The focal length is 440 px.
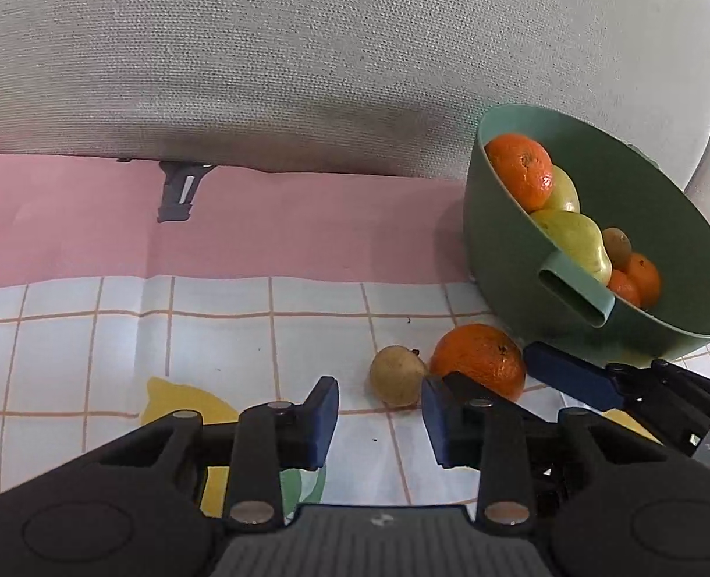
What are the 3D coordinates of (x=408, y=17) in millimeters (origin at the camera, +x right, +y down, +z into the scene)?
(33, -180, 247)

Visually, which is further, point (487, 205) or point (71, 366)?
point (487, 205)

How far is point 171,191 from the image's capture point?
0.238 metres

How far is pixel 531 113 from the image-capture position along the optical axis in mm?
263

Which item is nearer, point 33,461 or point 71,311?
point 33,461

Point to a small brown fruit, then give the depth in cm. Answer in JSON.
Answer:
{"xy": [398, 376], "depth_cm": 17.7}

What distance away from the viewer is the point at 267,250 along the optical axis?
0.743ft

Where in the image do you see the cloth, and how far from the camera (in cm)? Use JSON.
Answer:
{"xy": [88, 314], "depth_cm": 17.7}

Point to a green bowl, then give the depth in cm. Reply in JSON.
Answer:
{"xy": [688, 244], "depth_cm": 24.2}

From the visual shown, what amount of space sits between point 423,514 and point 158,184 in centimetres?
24.4

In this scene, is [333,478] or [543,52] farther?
[543,52]

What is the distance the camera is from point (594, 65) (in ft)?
0.944

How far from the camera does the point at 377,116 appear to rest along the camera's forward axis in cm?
28.9

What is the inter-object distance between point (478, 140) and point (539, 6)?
16.2 centimetres

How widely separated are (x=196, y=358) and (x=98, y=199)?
0.128m

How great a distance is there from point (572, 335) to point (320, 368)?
118mm

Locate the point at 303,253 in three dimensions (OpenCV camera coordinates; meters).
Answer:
(-0.028, -0.019, 0.231)

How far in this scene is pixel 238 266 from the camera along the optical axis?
0.701 ft

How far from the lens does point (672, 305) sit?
0.237 meters

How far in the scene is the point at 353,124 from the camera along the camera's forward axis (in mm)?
289
